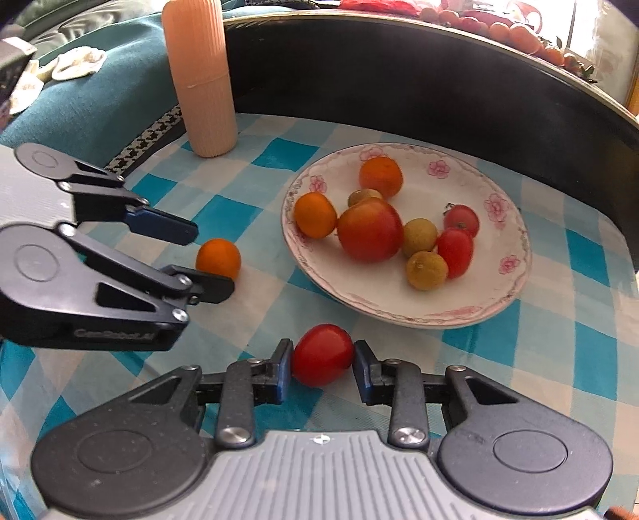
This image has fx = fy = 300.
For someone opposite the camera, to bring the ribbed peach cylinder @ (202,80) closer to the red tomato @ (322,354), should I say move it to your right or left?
left
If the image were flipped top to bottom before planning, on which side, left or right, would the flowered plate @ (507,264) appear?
right
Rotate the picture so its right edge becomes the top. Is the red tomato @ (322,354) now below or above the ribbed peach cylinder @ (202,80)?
above
